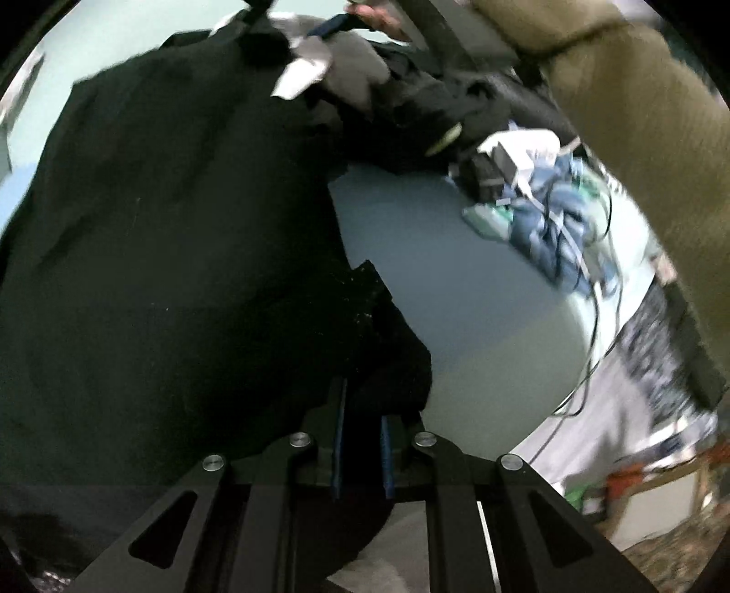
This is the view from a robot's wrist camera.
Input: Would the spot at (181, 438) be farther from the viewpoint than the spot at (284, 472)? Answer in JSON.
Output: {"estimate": true}
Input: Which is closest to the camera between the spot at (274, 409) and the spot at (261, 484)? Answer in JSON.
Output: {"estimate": "spot at (261, 484)"}
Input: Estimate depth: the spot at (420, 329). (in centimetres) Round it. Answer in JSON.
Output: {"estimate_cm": 19}
